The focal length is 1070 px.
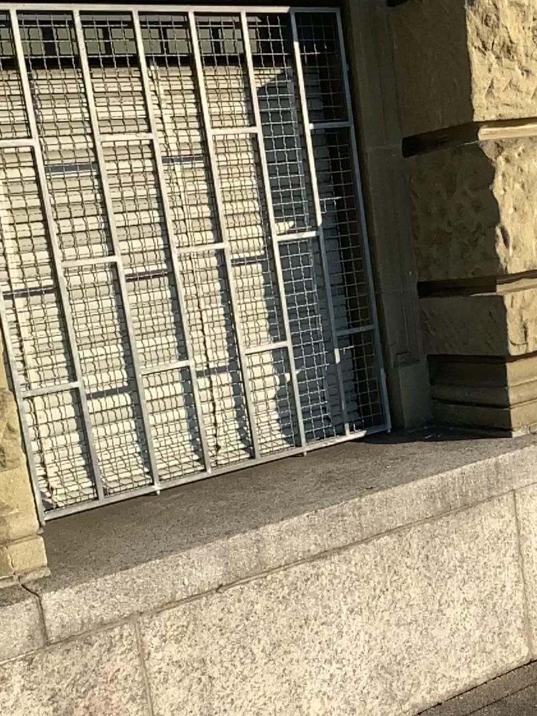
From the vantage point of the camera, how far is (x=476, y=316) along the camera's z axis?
12.3 ft

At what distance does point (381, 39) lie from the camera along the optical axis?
385 centimetres

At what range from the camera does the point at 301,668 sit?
301 cm

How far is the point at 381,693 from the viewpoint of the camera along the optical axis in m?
3.17

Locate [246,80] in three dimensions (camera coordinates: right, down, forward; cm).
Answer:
(-8, -95, 372)

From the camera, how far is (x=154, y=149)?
11.8 feet

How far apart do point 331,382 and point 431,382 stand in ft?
1.24

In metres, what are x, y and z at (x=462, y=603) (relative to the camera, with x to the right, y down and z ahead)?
(0.61, 0.78, 3.33)

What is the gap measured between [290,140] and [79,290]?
0.95 metres

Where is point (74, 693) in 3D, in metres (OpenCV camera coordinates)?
(-0.48, 0.84, 2.65)

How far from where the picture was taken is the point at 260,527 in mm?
2923

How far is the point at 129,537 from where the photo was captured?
9.68ft

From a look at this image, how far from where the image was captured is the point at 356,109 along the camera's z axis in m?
3.91

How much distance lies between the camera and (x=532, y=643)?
350 cm
